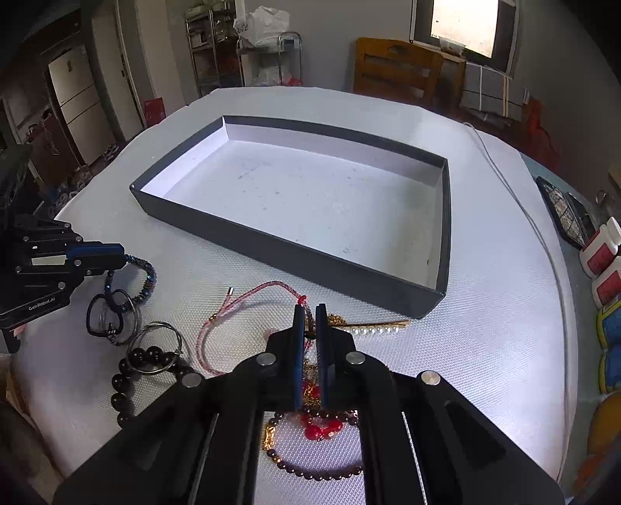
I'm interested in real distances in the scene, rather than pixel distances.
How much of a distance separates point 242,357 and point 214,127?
287mm

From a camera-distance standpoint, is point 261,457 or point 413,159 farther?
point 413,159

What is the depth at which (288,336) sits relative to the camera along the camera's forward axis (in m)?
0.09

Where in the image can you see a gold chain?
(335, 320)

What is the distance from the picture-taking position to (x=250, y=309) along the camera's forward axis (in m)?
0.16

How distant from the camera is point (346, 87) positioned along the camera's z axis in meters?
1.03

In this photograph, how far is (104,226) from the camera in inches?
8.67

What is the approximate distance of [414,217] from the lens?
0.684 feet

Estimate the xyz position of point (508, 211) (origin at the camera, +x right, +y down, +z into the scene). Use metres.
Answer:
(0.257, -0.056, 0.221)

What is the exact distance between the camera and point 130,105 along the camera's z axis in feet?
6.49

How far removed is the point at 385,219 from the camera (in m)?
0.21

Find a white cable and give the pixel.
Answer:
[516,194]

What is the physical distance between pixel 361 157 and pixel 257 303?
0.641ft

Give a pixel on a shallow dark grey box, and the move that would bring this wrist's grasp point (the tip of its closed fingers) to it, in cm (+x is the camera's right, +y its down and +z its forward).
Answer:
(294,248), offset (-0.9, -4.0, 1.6)

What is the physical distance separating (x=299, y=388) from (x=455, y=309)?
14.8cm

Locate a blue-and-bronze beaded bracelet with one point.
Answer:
[149,278]

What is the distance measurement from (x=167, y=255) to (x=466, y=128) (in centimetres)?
55.6

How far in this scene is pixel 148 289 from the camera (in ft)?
0.55

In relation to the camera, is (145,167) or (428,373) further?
(145,167)

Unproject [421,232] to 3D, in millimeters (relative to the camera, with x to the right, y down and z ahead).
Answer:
(103, -21, 198)

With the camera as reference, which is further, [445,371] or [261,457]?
[445,371]

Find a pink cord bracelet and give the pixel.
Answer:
[268,284]

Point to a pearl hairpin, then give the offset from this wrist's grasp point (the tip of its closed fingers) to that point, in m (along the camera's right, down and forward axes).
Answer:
(372, 330), offset (0.041, 0.013, 0.017)
